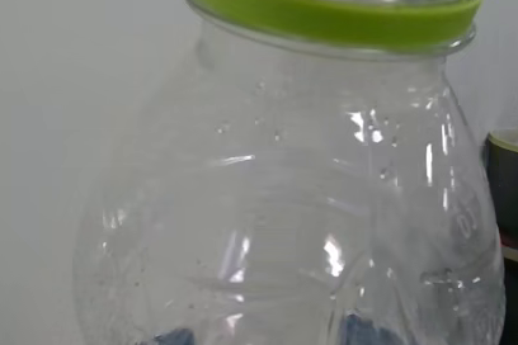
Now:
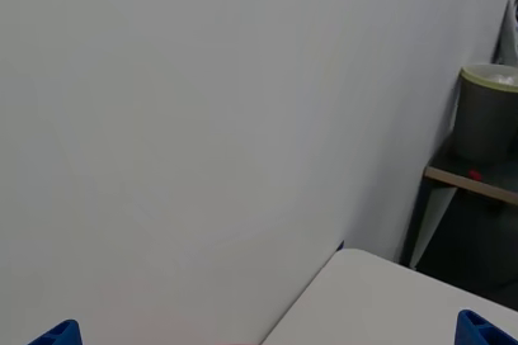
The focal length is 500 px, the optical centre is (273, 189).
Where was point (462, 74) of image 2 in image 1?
[489, 139]
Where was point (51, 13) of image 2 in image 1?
[57, 86]
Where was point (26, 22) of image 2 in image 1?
[32, 95]
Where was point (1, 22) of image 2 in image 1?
[9, 95]
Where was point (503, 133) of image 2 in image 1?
out of view
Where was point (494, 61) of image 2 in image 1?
out of view
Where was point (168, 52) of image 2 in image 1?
[172, 120]
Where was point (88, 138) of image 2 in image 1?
[89, 201]
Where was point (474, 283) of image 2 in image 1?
out of view
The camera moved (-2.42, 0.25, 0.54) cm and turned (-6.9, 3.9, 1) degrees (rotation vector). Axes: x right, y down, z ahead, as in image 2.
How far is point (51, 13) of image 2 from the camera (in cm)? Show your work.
In image 1: (57, 86)
Lens distortion: small
Without the rotation = (57, 86) rotated by (6.9, -3.9, -1) degrees = (5, 21)
Parallax in x = 5 - 51 = -46 px
Pixels from centre = 5 - 273 = -268 px
Depth = (focal length * move right - pixels from centre * move ahead) / parallax = (500 * (-2.42) - (-268) * 0.54) / (-46) = (-1210 - (-144.72)) / (-46) = -1065.28 / (-46) = 23.2 cm
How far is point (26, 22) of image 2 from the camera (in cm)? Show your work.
In image 1: (32, 95)
Lens distortion: small
Without the rotation = (32, 95) rotated by (6.9, -3.9, -1) degrees = (-22, 31)
Parallax in x = -22 - 26 = -48 px
Pixels from centre = -22 - 273 = -295 px
Depth = (focal length * move right - pixels from centre * move ahead) / parallax = (500 * (-2.42) - (-295) * 0.54) / (-48) = (-1210 - (-159.3)) / (-48) = -1050.7 / (-48) = 21.9 cm
